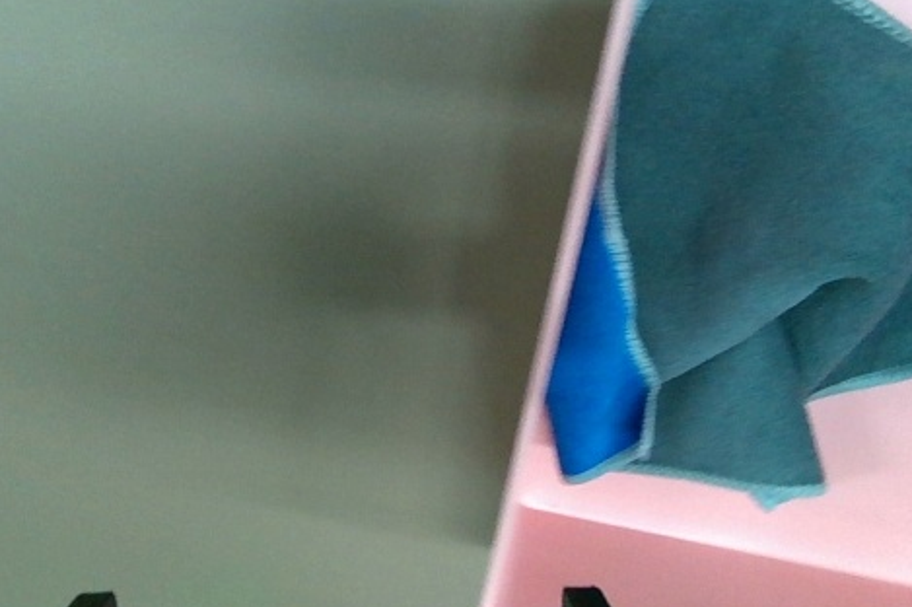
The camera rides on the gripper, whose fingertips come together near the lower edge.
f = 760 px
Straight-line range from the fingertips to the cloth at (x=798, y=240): 8.7 inches.
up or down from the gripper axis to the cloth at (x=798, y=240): Up.
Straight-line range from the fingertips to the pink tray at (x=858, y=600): 12.9 inches.
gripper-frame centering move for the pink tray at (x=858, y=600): Right: 9.6 inches, then down: 3.9 inches.
